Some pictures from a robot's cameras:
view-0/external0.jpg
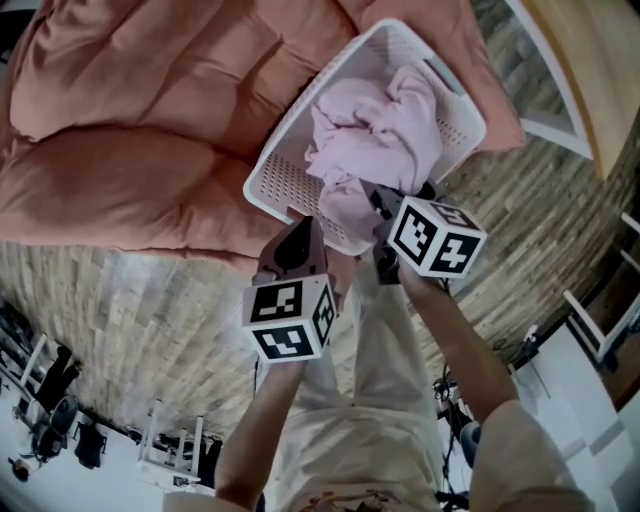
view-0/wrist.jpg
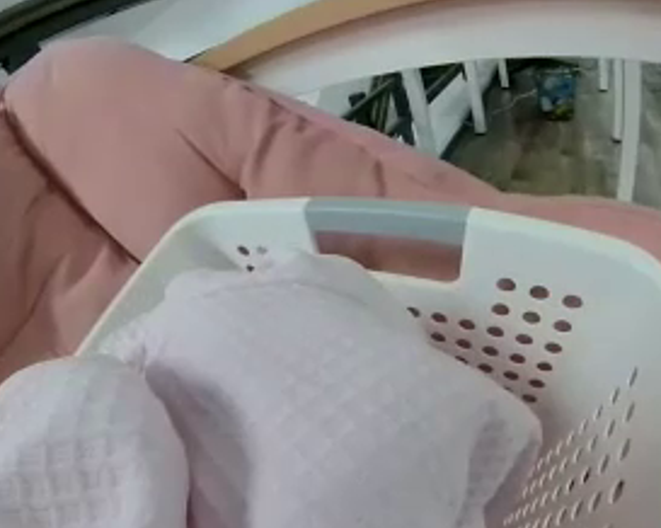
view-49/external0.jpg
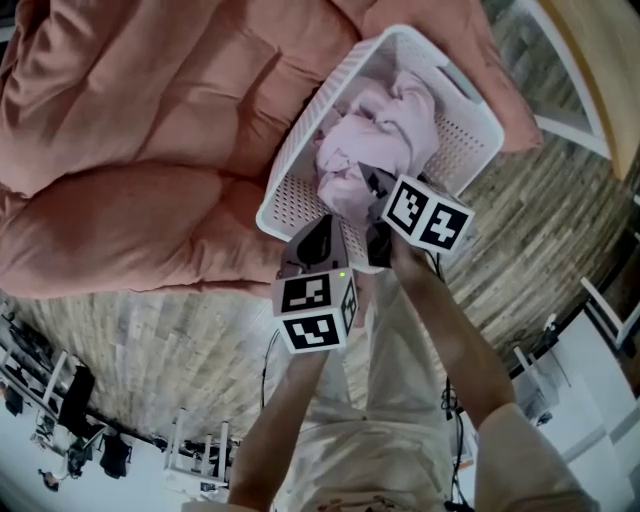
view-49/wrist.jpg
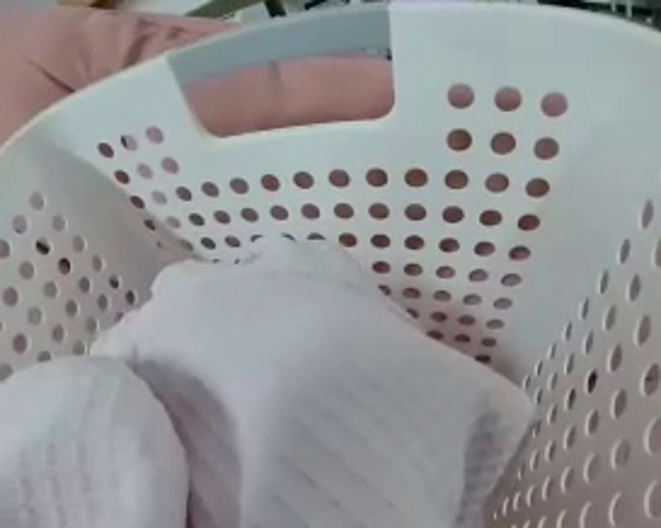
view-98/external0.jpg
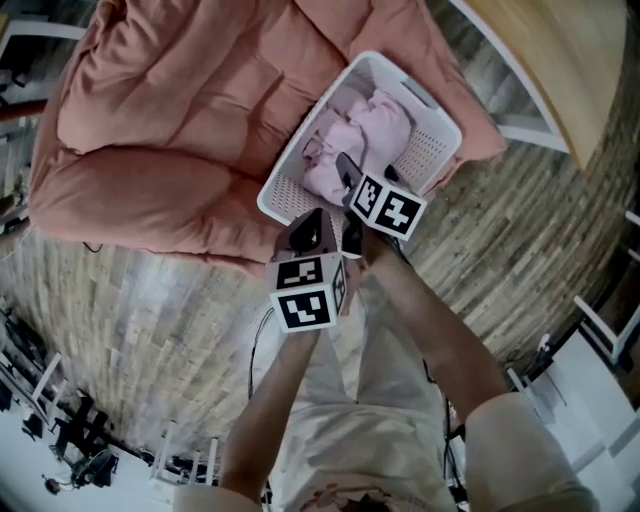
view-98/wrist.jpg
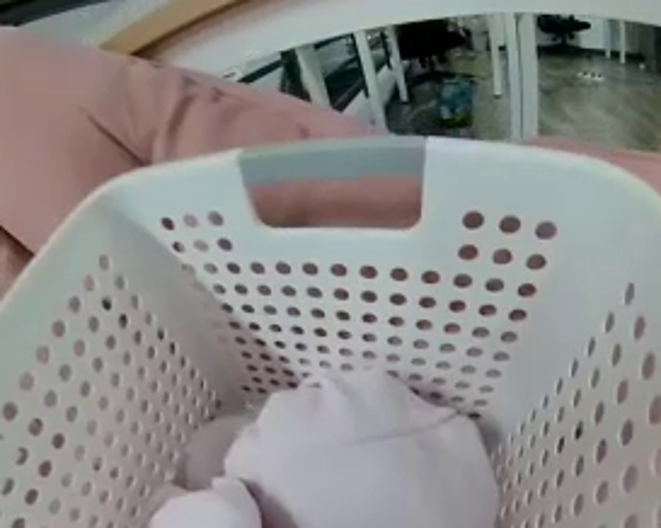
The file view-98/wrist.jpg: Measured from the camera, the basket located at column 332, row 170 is 160 millimetres away.
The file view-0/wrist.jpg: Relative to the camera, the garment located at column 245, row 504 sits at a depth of 54 millimetres.
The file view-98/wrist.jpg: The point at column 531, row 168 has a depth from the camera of 142 millimetres.
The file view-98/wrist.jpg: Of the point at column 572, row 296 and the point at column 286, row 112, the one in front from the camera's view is the point at column 572, row 296.
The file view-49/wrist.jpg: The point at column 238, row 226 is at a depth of 188 millimetres.
